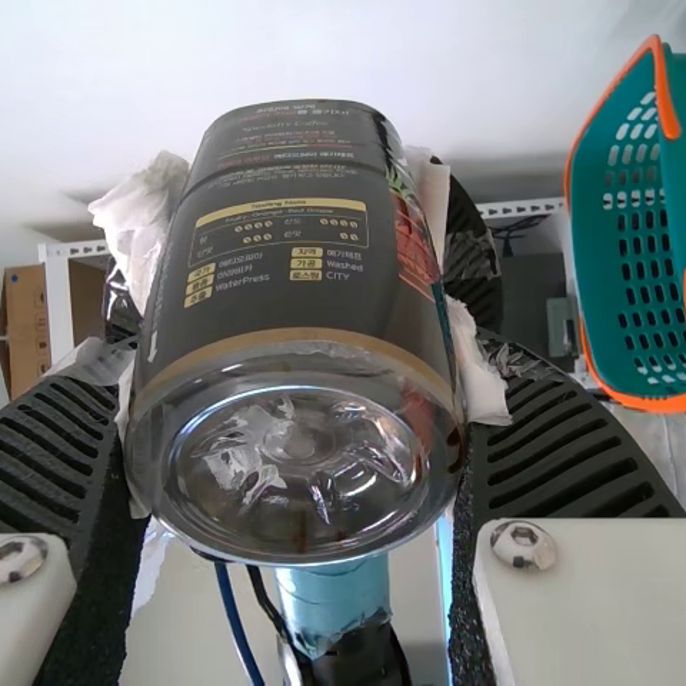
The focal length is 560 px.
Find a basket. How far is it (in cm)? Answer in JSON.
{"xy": [629, 160], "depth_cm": 77.0}
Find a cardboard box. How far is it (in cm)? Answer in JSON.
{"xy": [23, 329], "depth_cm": 129.7}
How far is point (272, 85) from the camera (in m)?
0.821
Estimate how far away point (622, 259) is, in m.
0.780
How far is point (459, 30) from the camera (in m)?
0.714
